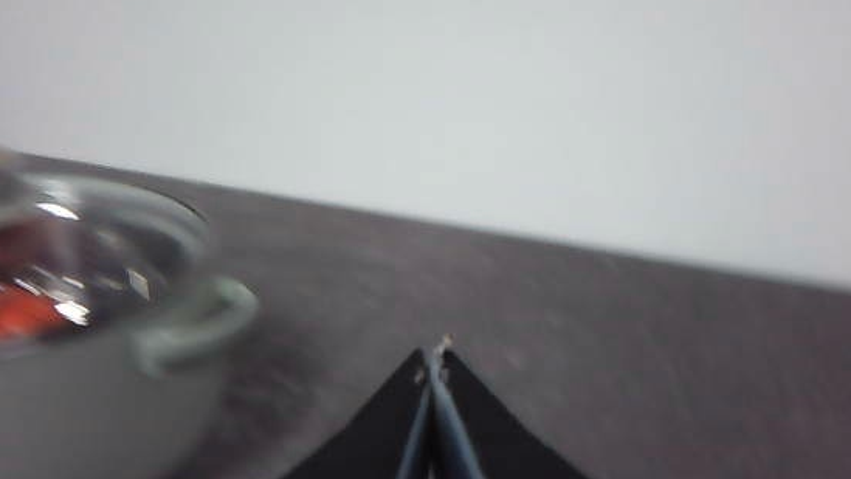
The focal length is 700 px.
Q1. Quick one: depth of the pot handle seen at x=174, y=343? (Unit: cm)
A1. I'd estimate 35.0 centimeters.

